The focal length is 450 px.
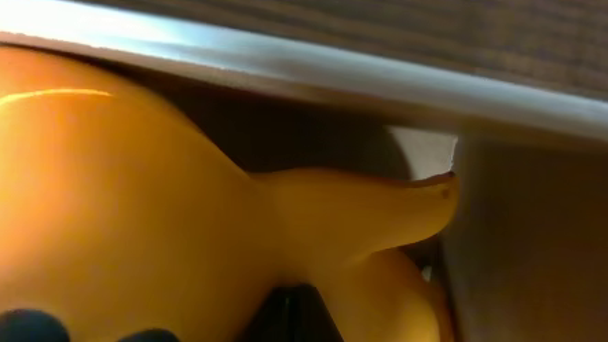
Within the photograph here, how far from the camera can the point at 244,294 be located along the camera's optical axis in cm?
8.4

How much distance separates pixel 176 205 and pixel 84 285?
0.02 meters

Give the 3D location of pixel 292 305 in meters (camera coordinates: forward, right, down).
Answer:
(0.086, -0.002, 0.026)

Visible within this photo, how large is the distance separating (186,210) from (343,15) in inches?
3.76

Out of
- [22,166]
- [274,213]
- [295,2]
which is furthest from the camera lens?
[295,2]

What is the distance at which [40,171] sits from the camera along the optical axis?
67 millimetres

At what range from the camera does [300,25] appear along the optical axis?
0.14 metres

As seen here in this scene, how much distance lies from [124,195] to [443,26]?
0.12m

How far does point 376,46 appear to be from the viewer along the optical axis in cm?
14.7

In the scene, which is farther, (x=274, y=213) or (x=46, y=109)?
(x=274, y=213)

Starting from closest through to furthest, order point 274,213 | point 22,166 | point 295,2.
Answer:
point 22,166, point 274,213, point 295,2

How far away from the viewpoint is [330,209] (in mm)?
94

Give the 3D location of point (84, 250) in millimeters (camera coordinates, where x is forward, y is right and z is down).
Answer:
(69, -34, 13)

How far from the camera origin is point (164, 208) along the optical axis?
0.242ft

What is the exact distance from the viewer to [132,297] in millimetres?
72

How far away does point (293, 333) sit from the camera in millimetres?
78

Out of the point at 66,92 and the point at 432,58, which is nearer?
the point at 66,92

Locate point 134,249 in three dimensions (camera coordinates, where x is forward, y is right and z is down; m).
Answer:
(0.072, -0.028, 0.013)

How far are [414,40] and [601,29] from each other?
65 millimetres

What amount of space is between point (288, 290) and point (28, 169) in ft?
0.17

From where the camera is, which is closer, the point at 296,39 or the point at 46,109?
the point at 46,109

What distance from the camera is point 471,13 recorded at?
148mm
